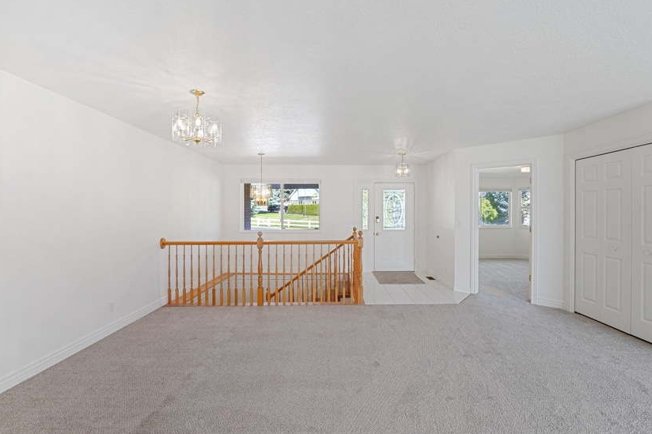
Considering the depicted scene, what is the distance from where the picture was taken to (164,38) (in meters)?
1.96

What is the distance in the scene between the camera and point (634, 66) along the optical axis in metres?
2.17

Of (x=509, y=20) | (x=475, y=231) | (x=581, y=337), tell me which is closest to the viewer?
(x=509, y=20)

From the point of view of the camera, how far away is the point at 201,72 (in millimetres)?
2429

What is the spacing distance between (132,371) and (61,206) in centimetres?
165

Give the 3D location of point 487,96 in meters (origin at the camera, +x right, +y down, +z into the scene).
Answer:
(1.51, -1.13, 2.84)

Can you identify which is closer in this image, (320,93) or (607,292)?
(320,93)

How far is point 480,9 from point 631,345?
11.8 feet

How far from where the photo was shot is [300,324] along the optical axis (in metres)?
3.92

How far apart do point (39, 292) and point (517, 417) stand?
389 centimetres

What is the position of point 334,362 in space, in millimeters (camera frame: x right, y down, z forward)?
(88, 1326, 2927)

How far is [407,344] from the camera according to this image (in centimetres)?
329

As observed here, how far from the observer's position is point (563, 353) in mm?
2932

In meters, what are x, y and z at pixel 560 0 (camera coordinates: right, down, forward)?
(1.18, -1.09, 1.49)

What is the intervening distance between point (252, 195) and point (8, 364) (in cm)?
516

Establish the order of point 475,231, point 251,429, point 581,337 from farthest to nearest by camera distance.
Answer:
1. point 475,231
2. point 581,337
3. point 251,429

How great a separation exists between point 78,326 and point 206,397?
1.81 metres

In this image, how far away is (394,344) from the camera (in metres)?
3.30

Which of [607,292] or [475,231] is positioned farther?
[475,231]

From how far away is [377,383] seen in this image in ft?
8.36

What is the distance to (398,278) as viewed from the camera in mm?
6463

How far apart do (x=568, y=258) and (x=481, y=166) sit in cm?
182

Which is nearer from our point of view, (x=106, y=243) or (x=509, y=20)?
(x=509, y=20)
